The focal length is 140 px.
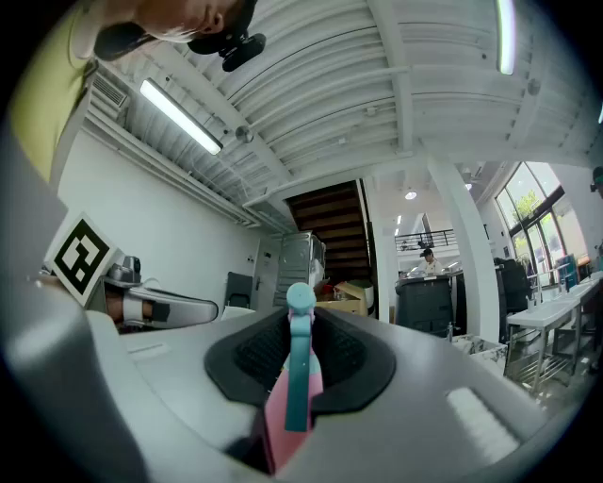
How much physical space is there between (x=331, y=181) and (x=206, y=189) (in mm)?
2115

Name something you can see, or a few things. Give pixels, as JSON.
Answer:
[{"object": "pink spray bottle", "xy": [299, 378]}]

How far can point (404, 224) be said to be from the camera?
6.40 meters

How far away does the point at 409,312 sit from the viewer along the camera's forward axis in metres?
1.10

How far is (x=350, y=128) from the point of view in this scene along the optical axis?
4.532 feet

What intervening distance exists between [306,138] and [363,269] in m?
2.71

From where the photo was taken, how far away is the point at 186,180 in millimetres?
1829

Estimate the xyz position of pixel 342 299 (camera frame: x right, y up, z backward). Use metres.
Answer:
(0.416, -0.641, -1.409)

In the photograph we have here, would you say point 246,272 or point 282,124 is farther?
point 246,272

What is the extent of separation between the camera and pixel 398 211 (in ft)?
19.43

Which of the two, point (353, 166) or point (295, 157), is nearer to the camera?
point (353, 166)

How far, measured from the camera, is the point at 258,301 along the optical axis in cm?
328.7

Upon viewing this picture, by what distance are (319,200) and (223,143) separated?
5.694ft

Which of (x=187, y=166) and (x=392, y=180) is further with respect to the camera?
(x=392, y=180)

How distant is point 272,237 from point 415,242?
654.0 cm

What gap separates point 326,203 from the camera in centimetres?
246.0

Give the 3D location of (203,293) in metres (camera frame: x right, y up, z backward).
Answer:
(-1.815, -0.998, -2.181)

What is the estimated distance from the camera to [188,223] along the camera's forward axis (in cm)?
218.8
